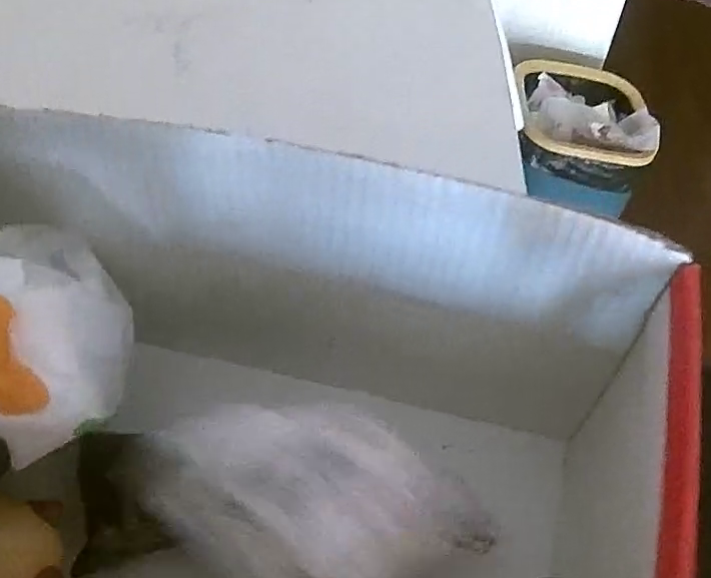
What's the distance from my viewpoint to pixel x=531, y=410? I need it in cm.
From the lens, pixel x=531, y=410 is about 25.3 cm away.
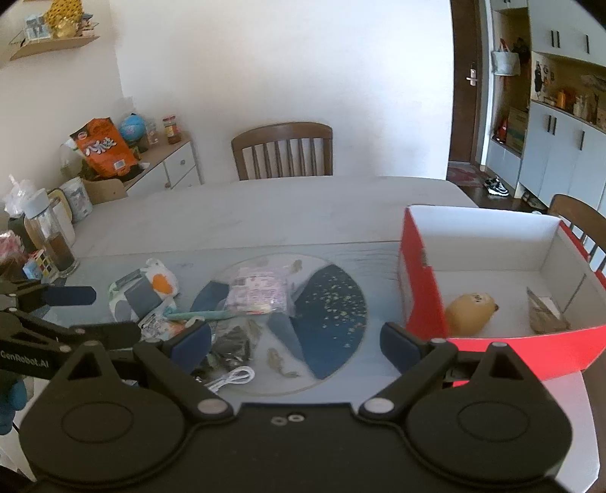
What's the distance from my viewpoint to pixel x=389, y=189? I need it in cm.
From the lens, pixel x=389, y=189 is about 62.4 cm away.
